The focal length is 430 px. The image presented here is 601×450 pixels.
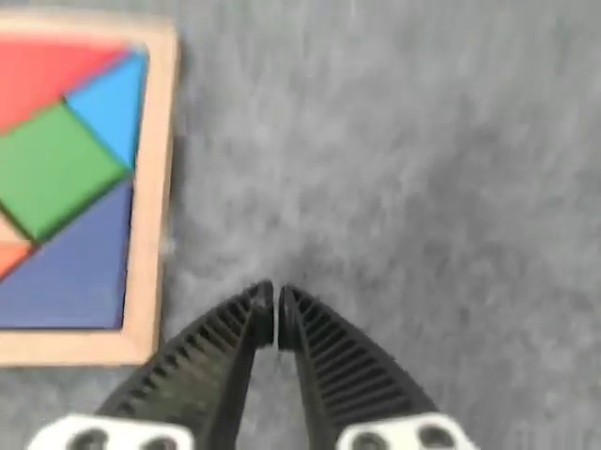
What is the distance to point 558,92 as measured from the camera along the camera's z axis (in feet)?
0.566

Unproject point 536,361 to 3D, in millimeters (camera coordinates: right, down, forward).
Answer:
(84, 50, 150)

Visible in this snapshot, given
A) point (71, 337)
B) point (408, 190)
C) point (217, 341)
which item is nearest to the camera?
point (217, 341)

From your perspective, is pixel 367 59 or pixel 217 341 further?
pixel 367 59

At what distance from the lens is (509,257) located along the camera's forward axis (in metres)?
0.157

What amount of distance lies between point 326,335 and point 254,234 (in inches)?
2.14

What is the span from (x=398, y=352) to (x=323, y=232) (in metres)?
0.048

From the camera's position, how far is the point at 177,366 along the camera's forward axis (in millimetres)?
92

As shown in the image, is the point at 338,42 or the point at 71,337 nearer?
the point at 71,337

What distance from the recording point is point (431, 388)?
5.74 inches

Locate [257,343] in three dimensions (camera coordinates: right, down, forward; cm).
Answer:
(-1.0, 3.3, 11.4)

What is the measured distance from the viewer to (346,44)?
16.8 centimetres

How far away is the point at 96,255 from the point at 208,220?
0.123 ft

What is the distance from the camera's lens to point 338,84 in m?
0.164

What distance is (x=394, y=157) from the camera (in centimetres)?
16.0

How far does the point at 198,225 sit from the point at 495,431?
0.123m

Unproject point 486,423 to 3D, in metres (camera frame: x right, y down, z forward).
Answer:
(0.065, 0.069, 0.145)

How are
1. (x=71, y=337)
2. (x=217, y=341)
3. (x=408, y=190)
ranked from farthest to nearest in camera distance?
(x=408, y=190) > (x=71, y=337) > (x=217, y=341)

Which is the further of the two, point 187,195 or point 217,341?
point 187,195

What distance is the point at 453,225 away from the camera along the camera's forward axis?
0.158m

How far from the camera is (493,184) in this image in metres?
0.162

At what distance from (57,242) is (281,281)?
7.3 cm

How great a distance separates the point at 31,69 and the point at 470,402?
7.36 inches
